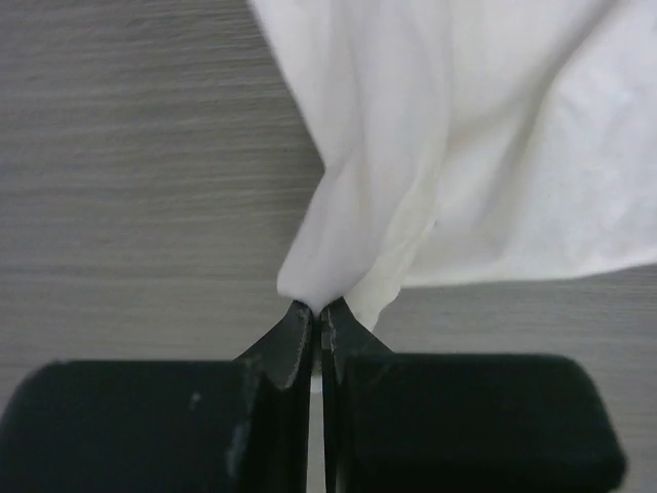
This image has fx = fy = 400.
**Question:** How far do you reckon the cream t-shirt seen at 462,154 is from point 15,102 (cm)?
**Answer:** roughly 23.4cm

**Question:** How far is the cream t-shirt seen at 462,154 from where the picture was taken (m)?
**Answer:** About 0.188m from the camera.

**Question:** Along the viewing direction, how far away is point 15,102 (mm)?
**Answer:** About 214mm.

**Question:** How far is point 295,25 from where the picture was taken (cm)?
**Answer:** 18.6cm, roughly.

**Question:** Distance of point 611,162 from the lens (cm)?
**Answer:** Somewhere near 17.6cm.

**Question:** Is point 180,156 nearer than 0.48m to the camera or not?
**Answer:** Yes.

